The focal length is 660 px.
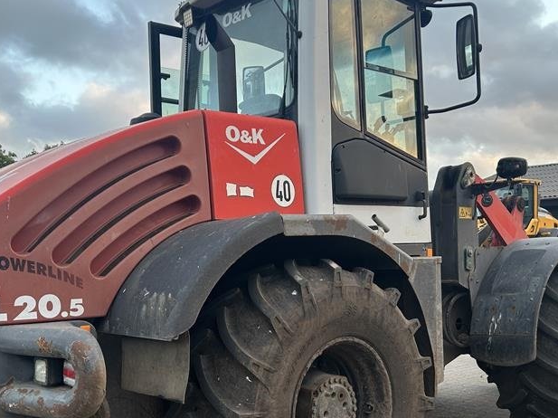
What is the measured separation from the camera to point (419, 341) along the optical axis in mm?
3831

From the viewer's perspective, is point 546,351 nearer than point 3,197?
No

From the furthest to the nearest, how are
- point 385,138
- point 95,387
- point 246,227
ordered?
point 385,138 → point 246,227 → point 95,387

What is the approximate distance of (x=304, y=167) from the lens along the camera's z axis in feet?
12.3

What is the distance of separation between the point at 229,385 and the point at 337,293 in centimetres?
68

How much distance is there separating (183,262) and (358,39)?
2.00 metres

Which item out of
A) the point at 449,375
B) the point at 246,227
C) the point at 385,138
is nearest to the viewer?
the point at 246,227

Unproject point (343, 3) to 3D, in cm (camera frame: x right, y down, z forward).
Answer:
(37, -120, 402)

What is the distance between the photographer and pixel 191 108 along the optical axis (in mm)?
4608

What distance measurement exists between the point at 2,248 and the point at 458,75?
3163 millimetres

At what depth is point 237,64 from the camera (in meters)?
4.13

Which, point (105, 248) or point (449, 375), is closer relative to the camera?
point (105, 248)

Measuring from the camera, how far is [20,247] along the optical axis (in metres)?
2.73

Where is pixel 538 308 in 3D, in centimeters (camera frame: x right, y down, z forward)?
(175, 67, 457)

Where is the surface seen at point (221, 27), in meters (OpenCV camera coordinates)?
(-0.36, -1.11, 4.15)

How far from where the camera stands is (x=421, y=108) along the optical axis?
4.68m

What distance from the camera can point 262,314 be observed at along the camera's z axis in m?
2.90

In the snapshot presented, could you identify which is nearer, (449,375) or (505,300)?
(505,300)

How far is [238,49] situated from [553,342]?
2.94 m

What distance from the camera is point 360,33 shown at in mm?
4114

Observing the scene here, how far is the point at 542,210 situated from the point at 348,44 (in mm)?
12101

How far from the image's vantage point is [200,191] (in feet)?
10.6

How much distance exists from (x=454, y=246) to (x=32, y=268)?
322cm
